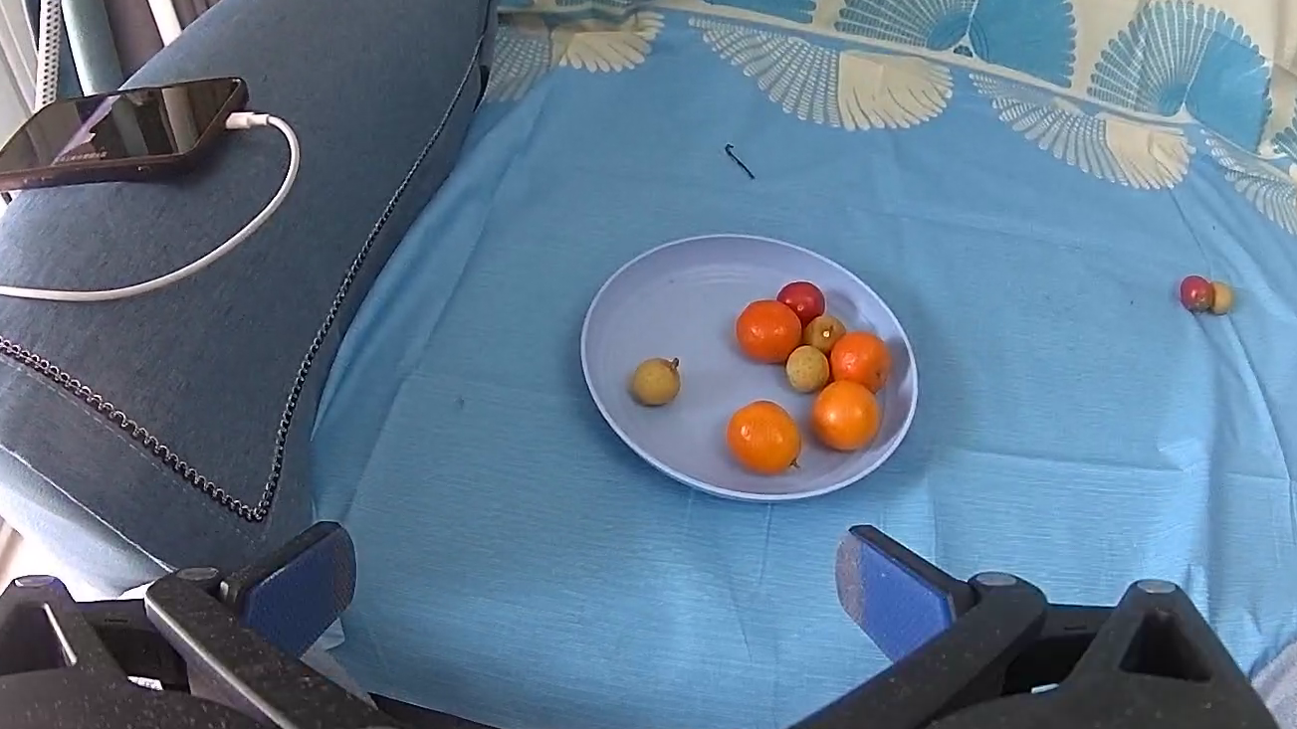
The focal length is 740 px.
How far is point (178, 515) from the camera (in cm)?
27.3
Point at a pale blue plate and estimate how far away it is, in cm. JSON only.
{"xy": [679, 295], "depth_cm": 45.9}
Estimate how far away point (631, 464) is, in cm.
39.0
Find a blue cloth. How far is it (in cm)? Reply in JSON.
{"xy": [1099, 435], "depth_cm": 39.4}
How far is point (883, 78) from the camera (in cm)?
62.2
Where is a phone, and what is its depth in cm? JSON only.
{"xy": [131, 134], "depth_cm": 31.6}
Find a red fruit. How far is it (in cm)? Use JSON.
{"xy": [800, 295], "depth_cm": 44.0}
